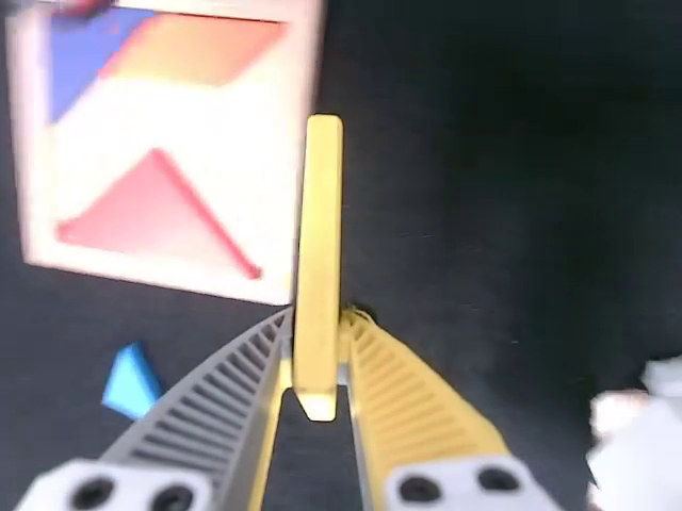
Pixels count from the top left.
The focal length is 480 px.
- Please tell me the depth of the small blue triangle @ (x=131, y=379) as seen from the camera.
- 10.0 inches
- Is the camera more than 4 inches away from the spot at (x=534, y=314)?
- Yes
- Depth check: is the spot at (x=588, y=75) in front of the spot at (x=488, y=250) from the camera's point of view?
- Yes
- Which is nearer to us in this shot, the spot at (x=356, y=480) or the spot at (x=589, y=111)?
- The spot at (x=589, y=111)
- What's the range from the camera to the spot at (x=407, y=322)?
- 8.3 inches
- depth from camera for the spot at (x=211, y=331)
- 9.4 inches
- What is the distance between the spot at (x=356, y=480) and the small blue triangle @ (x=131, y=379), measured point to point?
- 5.1 inches
